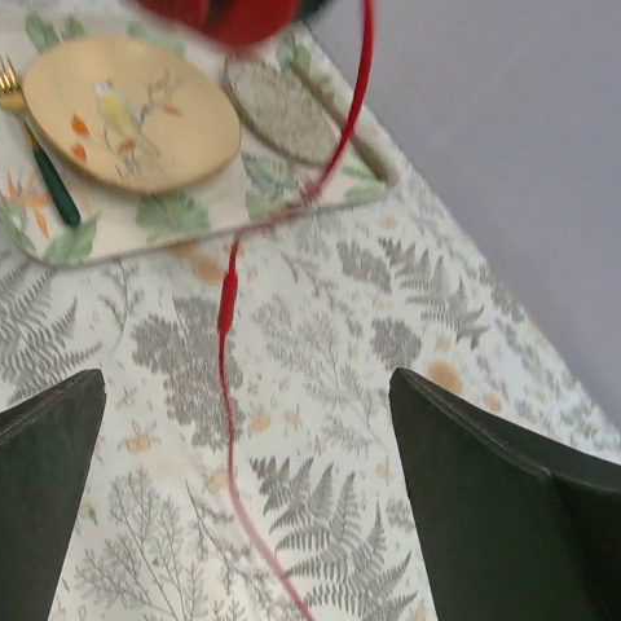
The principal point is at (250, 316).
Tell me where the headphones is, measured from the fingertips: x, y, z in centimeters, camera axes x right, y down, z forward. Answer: [-0.2, -11.0, 0.8]
